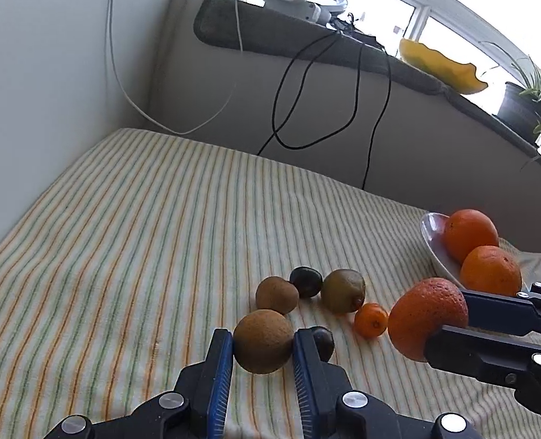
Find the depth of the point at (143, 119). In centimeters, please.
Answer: Roughly 47.9 cm.
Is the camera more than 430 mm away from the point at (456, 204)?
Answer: yes
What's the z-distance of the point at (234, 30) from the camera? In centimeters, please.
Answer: Roughly 43.6 cm from the viewpoint.
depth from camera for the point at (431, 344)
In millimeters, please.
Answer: About 109 mm.
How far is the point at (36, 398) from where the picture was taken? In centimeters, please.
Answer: I'd estimate 10.7 cm.
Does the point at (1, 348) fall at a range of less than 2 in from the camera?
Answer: no
